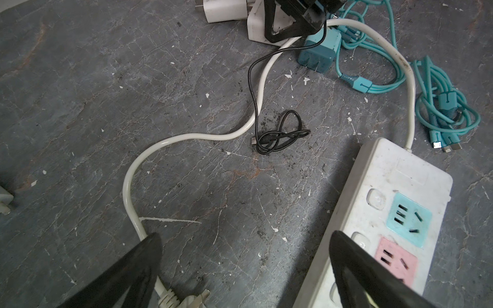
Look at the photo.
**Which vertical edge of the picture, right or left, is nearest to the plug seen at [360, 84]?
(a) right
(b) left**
(a)

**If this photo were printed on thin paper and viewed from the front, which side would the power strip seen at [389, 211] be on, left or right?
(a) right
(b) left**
(a)

